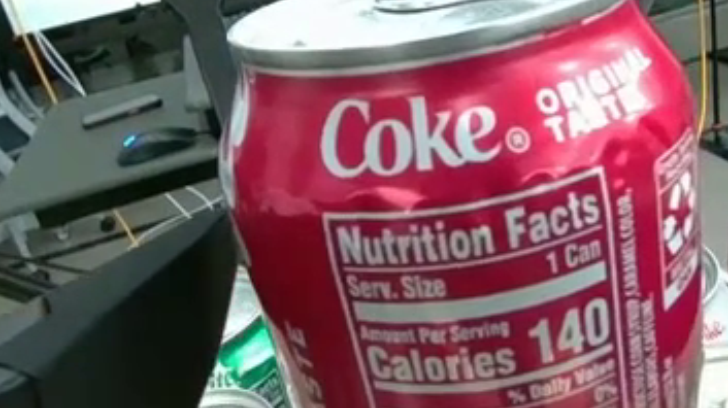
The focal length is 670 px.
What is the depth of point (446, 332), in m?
0.07
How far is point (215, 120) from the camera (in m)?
1.09
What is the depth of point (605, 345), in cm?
7.2
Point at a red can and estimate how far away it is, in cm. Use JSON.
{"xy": [458, 147], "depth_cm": 6.4}
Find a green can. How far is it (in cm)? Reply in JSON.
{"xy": [248, 371], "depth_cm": 21.9}
